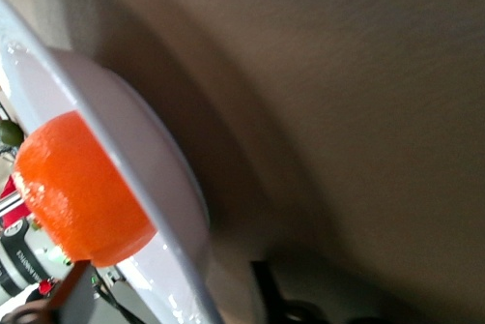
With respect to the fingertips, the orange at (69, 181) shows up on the left side of the frame.
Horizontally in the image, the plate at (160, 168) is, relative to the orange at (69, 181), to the right.
